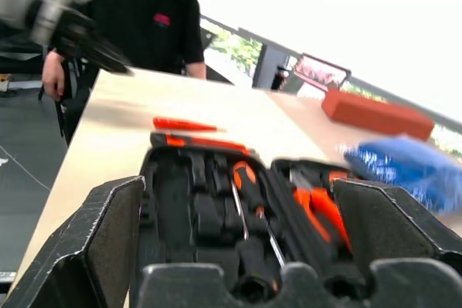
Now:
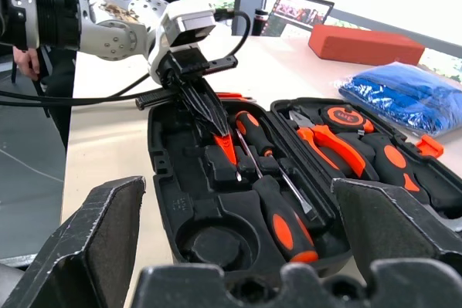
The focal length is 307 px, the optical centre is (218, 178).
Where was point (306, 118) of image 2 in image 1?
[306, 180]
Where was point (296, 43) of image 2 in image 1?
[310, 103]
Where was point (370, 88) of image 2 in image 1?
[375, 159]
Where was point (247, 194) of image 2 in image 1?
[228, 254]
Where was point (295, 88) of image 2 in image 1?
[301, 147]
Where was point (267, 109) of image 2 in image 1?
[268, 165]
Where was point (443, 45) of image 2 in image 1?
[454, 126]
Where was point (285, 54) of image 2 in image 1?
[297, 112]
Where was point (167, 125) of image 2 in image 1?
[164, 166]
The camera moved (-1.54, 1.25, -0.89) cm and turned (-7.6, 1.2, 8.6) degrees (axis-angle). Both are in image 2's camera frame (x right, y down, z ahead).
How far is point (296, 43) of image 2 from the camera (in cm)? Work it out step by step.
Match in image 1: (310, 103)
Lens distortion: small
Without the rotation = (310, 103) rotated by (7.6, -1.2, -8.6) degrees = (291, 46)
Shift in x = 291 − 296 = -5 px, too small to triangulate
Depth by eye ≈ 78.6 cm
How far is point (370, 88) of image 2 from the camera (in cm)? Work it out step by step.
Match in image 1: (375, 159)
Lens distortion: small
Without the rotation = (375, 159) rotated by (7.6, -1.2, -8.6) degrees = (363, 95)
Shift in x = 363 − 370 = -7 px, too small to triangulate
Depth by eye ≈ 46.7 cm
